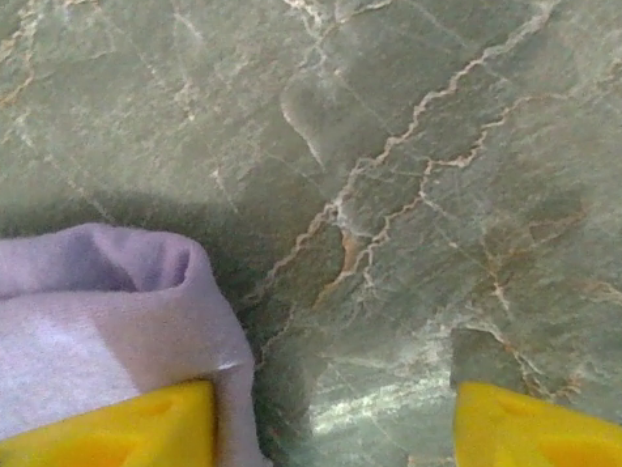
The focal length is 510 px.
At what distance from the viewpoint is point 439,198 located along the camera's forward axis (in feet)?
0.282

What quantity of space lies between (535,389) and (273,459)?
5.8 centimetres

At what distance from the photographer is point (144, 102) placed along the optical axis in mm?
91

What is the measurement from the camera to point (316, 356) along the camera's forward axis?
10.3 centimetres

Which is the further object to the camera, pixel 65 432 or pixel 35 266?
pixel 35 266

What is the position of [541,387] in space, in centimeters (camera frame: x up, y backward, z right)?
(-2.9, -9.5, 4.3)

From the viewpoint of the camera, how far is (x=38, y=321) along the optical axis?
95 mm

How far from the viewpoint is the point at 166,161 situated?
0.310 ft

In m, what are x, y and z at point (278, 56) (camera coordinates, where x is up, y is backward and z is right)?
(0.029, -0.083, -0.005)

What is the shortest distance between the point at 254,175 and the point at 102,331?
0.038 metres

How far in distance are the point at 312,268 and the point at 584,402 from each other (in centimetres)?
5.7

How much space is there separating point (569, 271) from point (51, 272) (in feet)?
0.308

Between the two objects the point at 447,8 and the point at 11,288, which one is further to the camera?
the point at 11,288

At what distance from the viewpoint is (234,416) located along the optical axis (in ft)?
0.320

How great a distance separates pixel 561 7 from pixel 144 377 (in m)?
0.092

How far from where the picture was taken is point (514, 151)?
0.264ft

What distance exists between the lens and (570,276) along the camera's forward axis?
0.282 feet

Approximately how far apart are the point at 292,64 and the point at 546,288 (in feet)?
0.191

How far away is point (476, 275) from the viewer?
8.9 centimetres

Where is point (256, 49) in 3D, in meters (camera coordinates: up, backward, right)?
(0.030, -0.083, -0.009)

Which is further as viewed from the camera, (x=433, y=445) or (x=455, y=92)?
(x=433, y=445)
